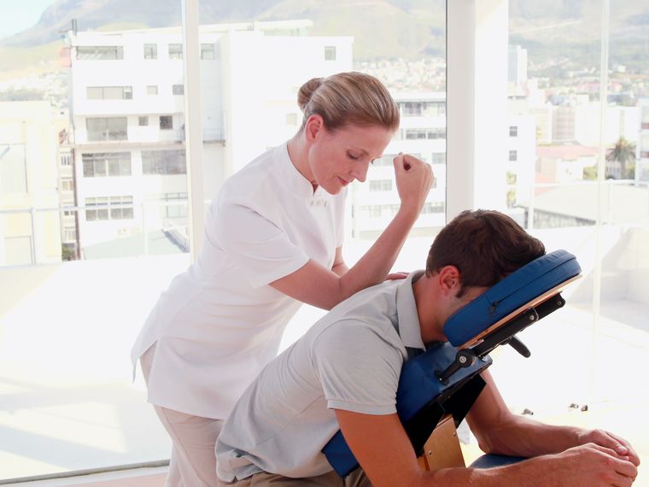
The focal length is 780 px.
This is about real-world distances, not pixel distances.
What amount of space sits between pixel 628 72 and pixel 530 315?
279 centimetres

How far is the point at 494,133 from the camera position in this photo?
3218mm

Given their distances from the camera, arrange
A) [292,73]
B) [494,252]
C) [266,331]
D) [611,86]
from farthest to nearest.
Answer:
[611,86]
[292,73]
[266,331]
[494,252]

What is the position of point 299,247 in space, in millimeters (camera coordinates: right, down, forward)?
(-48, 7, 1484)

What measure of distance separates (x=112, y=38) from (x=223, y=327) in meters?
1.65

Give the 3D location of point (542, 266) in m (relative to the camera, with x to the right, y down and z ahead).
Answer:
(0.31, 0.03, 1.13)

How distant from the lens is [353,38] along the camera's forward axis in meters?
3.12

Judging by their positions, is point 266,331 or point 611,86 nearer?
point 266,331

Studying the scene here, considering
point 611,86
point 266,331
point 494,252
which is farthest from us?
point 611,86

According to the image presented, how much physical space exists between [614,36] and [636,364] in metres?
1.57

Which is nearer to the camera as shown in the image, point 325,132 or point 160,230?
point 325,132

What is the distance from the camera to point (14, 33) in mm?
2820

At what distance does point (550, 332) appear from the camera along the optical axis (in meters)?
3.81

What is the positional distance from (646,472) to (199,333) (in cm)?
210

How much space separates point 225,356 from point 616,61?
268 centimetres

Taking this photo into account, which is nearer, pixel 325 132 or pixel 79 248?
pixel 325 132

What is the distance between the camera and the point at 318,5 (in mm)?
3016

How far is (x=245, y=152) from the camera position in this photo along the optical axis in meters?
3.03

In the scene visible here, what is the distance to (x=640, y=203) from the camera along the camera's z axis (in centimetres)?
371

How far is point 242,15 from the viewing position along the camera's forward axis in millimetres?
2880

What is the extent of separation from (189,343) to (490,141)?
1.96 m

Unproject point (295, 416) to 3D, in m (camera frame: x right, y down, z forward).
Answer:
(-0.05, 0.31, 1.38)

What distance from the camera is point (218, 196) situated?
5.04 ft
